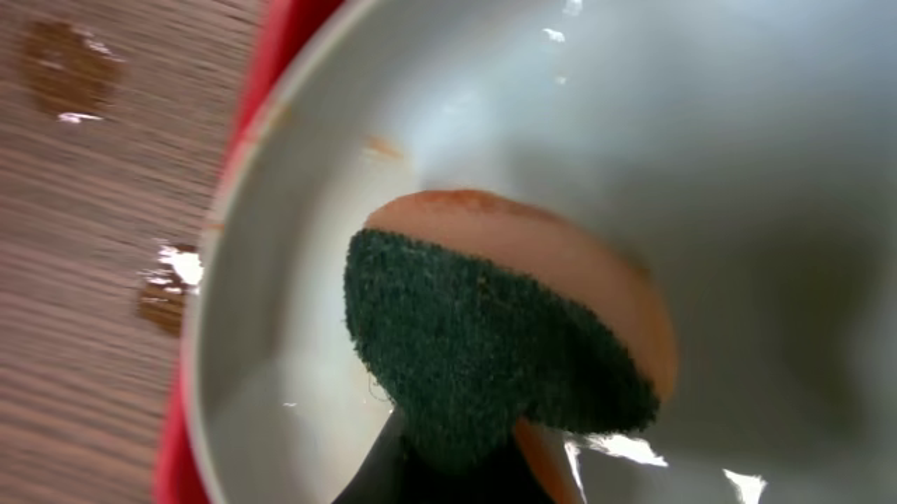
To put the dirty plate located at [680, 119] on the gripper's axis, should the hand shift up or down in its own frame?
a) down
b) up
b)

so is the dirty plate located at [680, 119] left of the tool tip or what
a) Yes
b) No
b)

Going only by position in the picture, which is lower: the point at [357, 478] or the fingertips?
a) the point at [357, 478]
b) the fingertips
a)

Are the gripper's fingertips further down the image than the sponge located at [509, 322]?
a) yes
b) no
a)

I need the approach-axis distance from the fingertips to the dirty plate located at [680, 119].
1.0 cm

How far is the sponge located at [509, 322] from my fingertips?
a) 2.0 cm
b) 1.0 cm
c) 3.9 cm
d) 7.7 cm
c)

